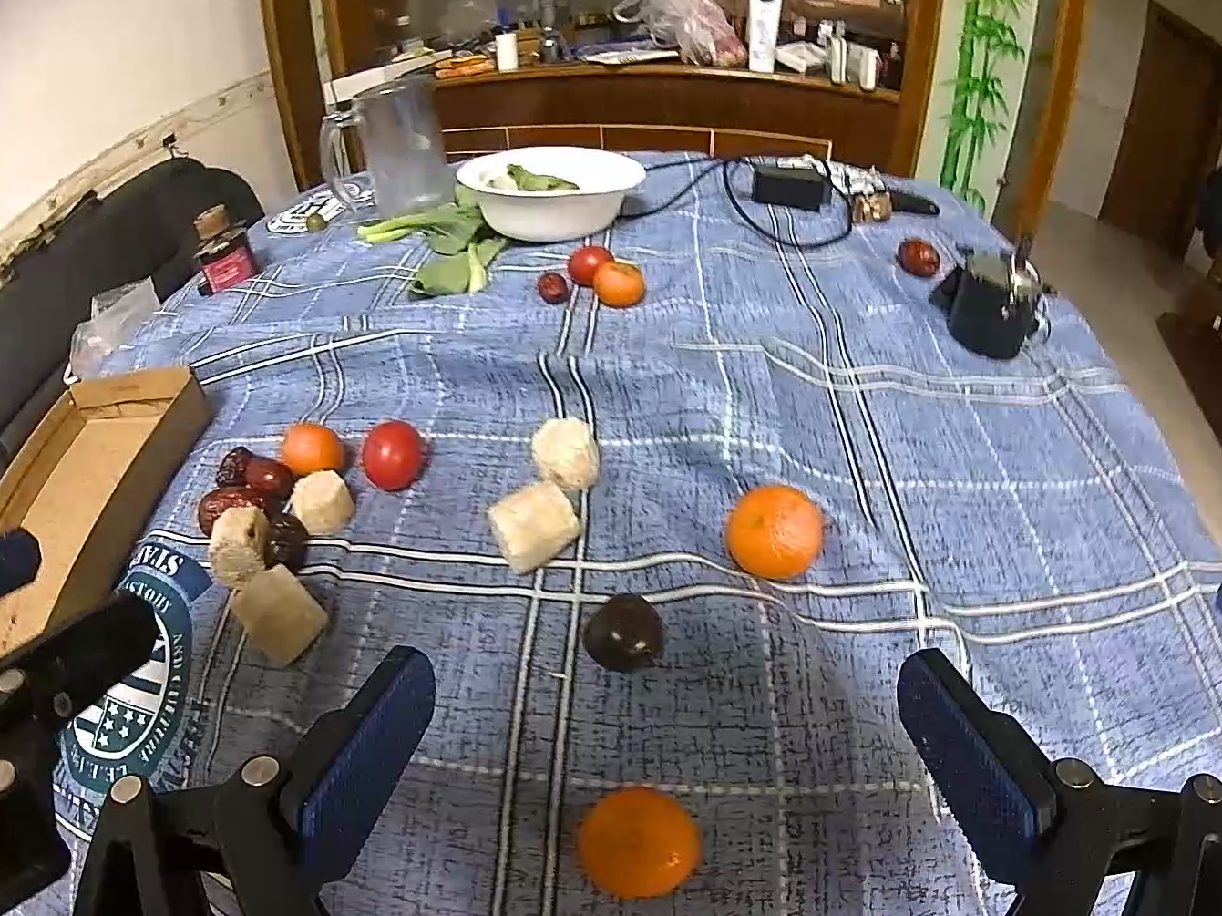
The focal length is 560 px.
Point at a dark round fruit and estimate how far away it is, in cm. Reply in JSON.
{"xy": [625, 631], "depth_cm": 18.1}
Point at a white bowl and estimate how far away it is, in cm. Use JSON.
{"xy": [590, 174], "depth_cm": 42.7}
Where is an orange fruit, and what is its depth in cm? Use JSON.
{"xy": [635, 840], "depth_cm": 12.9}
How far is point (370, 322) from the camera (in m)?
0.32
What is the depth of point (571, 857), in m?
0.14
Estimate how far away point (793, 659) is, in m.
0.17
